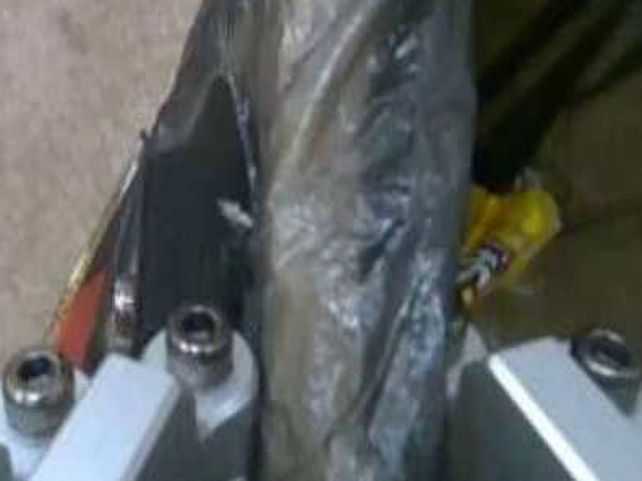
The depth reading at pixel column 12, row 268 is 53.1 cm.
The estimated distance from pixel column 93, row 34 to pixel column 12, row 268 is 17.1 cm.
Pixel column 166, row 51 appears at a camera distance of 62.2 cm.
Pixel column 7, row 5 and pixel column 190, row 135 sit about 55.9 cm from each other.
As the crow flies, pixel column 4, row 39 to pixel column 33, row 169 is 10.4 cm.
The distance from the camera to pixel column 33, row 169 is 56.5 cm.
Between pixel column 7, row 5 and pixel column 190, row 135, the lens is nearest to pixel column 190, row 135.
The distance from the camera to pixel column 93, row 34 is 62.2 cm.
